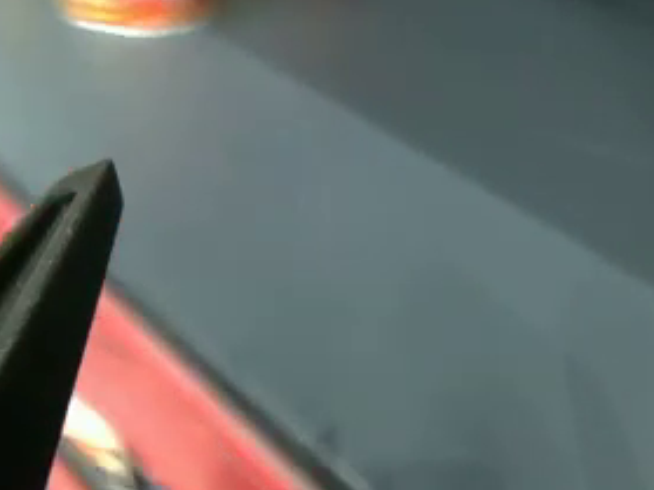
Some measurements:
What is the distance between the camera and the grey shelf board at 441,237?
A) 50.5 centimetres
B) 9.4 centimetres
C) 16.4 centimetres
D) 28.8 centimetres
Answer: D
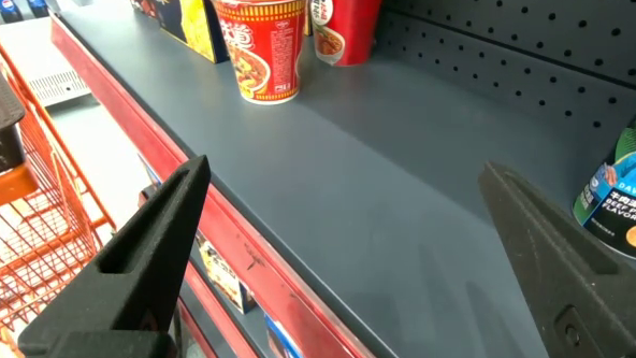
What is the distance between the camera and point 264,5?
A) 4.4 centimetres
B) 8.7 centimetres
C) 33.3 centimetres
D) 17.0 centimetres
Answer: C
